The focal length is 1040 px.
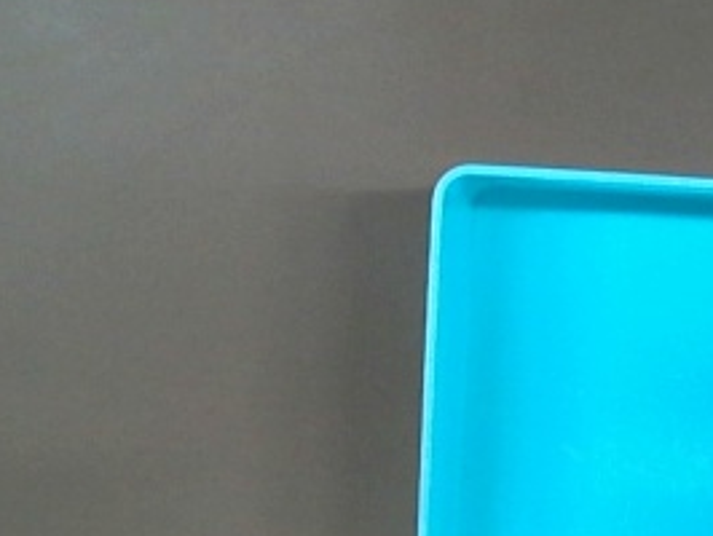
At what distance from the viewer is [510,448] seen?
51.8 centimetres

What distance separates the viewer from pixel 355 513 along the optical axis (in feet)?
1.758

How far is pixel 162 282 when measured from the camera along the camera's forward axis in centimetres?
53.8

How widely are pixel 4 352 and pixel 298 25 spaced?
8.78 inches

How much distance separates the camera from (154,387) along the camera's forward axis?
54.5 cm

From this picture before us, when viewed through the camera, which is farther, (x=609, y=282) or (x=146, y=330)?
(x=146, y=330)

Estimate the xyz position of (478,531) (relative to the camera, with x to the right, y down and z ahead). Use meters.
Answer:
(0.063, 0.136, 0.525)

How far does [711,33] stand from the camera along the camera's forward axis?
0.481 meters

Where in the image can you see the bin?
[711,523]

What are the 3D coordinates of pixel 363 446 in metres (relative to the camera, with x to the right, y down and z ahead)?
(0.004, 0.091, 0.531)

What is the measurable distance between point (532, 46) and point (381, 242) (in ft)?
0.392

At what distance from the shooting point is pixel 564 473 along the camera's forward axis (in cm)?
51.5

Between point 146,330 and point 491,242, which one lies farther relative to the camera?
point 146,330

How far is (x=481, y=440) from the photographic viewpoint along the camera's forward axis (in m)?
0.520

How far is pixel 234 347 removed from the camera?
1.758 feet

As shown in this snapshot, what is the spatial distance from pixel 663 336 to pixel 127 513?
0.952 feet

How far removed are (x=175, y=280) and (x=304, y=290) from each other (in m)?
0.065
